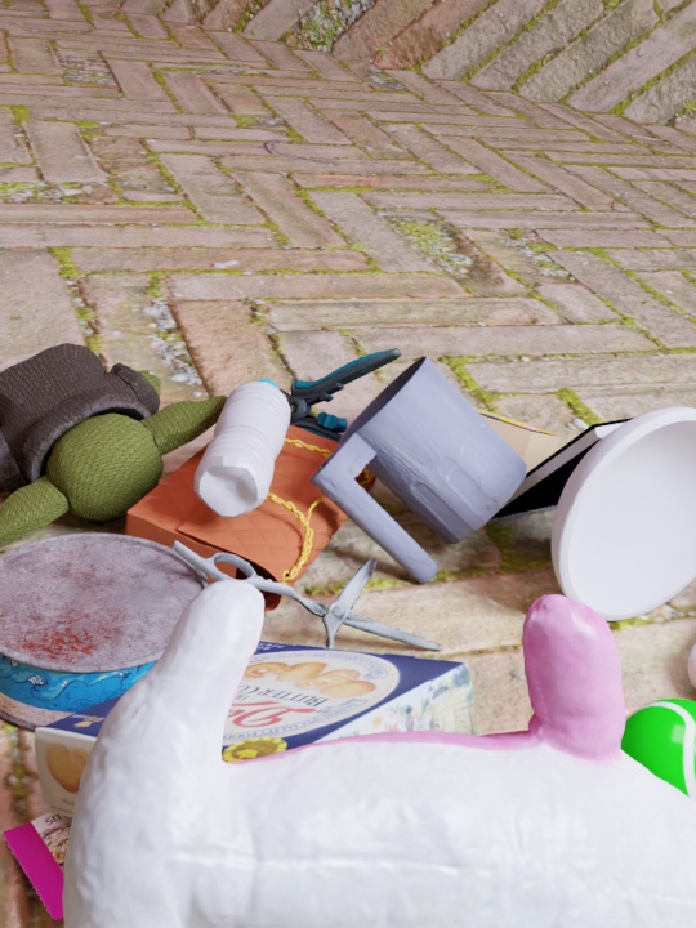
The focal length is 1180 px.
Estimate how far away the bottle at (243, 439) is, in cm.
75.1
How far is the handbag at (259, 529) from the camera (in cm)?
78.9
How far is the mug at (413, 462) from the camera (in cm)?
79.4
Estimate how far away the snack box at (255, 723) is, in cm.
54.3
